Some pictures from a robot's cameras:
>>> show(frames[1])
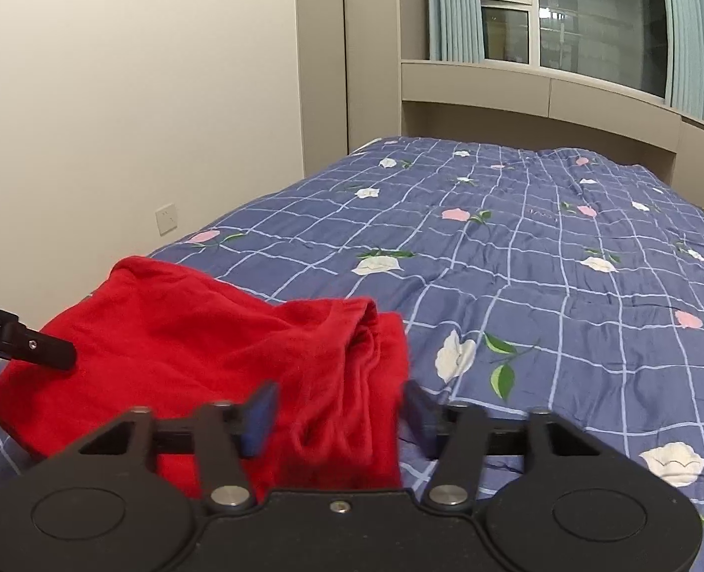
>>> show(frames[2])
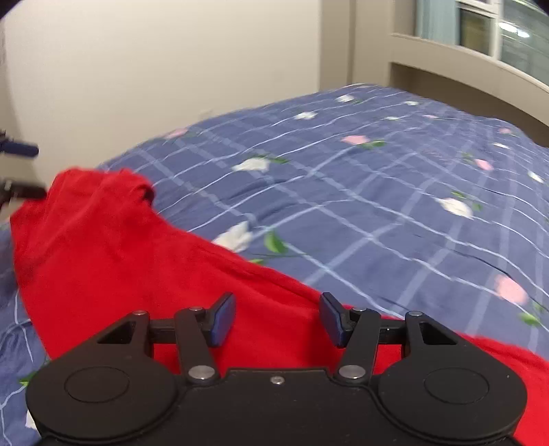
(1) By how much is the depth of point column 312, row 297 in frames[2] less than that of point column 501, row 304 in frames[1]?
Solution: 14.5 cm
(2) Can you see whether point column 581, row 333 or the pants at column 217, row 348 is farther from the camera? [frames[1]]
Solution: Point column 581, row 333
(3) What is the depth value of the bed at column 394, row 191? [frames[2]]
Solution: About 30.2 cm
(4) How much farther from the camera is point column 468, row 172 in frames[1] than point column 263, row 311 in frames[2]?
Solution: 59.1 cm
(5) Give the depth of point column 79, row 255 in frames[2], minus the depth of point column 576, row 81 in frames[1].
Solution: -99.2 cm
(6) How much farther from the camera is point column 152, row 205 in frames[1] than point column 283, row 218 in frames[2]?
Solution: 87.9 cm
